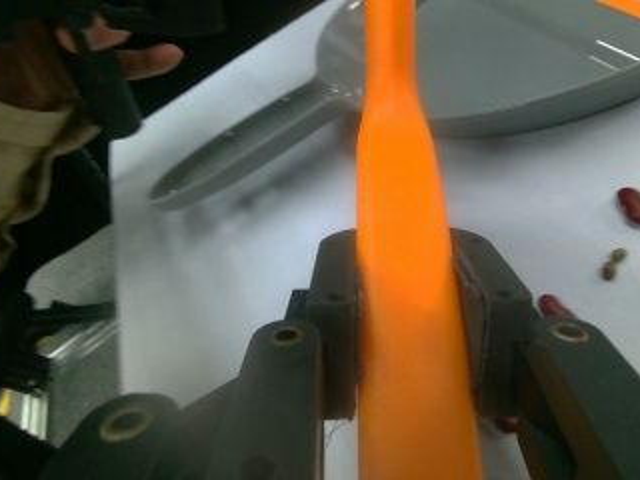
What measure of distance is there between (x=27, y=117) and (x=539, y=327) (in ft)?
0.796

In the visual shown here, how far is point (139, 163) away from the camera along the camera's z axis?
332 millimetres

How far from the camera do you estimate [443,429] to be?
7.1 centimetres

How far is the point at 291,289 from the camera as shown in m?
0.197

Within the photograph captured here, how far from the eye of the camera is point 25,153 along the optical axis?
0.767 ft

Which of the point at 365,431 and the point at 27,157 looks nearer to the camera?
the point at 365,431

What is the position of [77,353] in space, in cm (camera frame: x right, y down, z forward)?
(-73.4, 34.4, 138.7)

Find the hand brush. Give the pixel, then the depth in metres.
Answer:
[401,261], 0.084 metres

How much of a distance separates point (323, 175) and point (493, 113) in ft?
0.311

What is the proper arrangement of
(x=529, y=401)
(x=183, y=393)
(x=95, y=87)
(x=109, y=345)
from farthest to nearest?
(x=109, y=345), (x=95, y=87), (x=183, y=393), (x=529, y=401)

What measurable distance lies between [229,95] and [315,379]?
30.6cm

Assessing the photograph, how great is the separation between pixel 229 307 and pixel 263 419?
159mm

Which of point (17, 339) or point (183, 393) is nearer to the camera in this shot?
point (183, 393)

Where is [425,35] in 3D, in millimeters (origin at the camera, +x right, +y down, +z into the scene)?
(64, -125, 259)

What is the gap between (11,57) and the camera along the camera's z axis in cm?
21.3

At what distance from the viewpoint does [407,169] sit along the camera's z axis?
0.092 meters

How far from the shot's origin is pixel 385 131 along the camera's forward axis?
9.6cm

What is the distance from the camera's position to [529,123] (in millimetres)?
174
